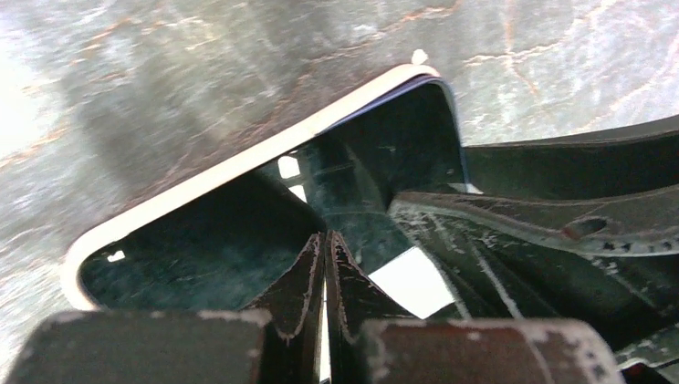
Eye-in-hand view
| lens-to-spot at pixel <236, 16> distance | 12 cm |
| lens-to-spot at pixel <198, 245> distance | 13 cm |
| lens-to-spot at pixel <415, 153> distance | 16 cm |
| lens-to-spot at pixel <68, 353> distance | 3 cm |
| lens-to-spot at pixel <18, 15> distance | 9 cm |
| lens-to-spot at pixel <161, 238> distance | 13 cm |
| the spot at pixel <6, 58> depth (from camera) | 10 cm |
